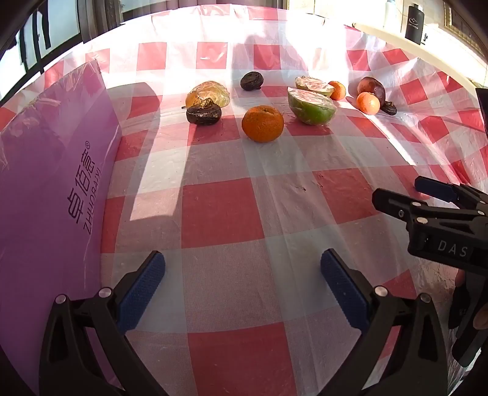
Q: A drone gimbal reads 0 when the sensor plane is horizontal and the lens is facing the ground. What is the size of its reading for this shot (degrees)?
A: Approximately 37 degrees
